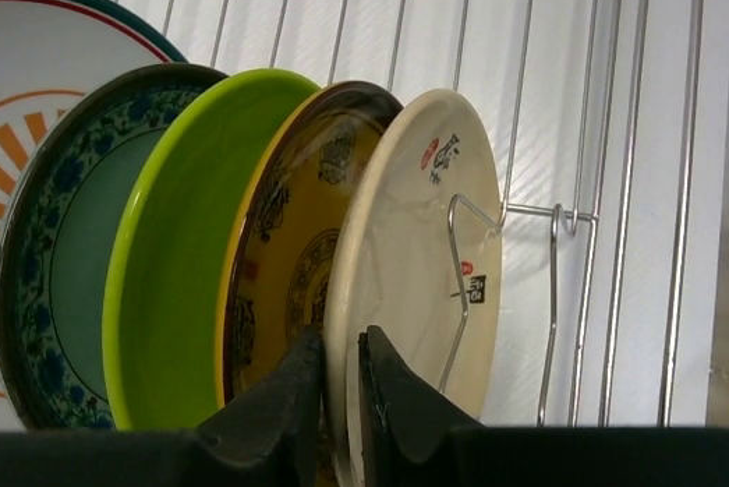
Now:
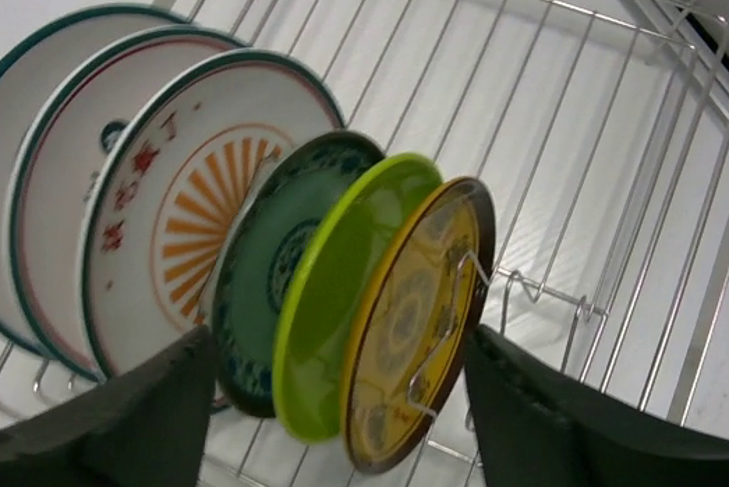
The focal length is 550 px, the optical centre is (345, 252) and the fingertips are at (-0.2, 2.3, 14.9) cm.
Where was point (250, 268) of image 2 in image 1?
[74, 298]
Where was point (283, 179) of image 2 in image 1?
[87, 156]
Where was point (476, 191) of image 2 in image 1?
[372, 101]
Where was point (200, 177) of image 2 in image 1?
out of view
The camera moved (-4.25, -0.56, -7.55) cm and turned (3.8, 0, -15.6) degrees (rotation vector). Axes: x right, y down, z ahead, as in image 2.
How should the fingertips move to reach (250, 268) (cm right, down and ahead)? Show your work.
Same point in image 1: (74, 298)
Lens distortion: small
Corrected for the turn = (74, 298) rotated by (-3.8, 0, 15.6) degrees = (66, 259)
Parallax in x = 66 - 250 = -184 px
Pixels from centre = 66 - 345 = -279 px
Depth = (focal length * move right - pixels from centre * move ahead) / parallax = (550 * (-4.25) - (-279) * (-7.55)) / (-184) = (-2337.5 - 2106.45) / (-184) = -4443.95 / (-184) = 24.2 cm
Right of the camera = (x - centre x) * depth / focal length = (250 - 345) * 24.2 / 550 = -4.2 cm
Down from the camera = (y - centre y) * depth / focal length = (268 - 252) * 24.2 / 550 = 0.7 cm
Offset = (right, down, depth) - fingertips = (-4.2, 0.7, 24.2) - (-0.2, 2.3, 14.9) = (-4.0, -1.6, 9.3) cm
Between the fingers? no
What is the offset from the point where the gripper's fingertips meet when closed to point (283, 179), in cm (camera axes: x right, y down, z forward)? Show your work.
Same point in image 1: (87, 156)
Lens distortion: small
Corrected for the turn = (87, 156) rotated by (-3.8, 0, 15.6) degrees = (120, 128)
Parallax in x = 120 - 283 = -163 px
Pixels from centre = 120 - 345 = -225 px
Depth = (focal length * move right - pixels from centre * move ahead) / parallax = (550 * (-4.25) - (-225) * (-7.55)) / (-163) = (-2337.5 - 1698.75) / (-163) = -4036.25 / (-163) = 24.8 cm
Right of the camera = (x - centre x) * depth / focal length = (283 - 345) * 24.8 / 550 = -2.8 cm
Down from the camera = (y - centre y) * depth / focal length = (179 - 252) * 24.8 / 550 = -3.3 cm
Offset = (right, down, depth) - fingertips = (-2.8, -3.3, 24.8) - (-0.2, 2.3, 14.9) = (-2.6, -5.6, 9.9) cm
Between the fingers? no
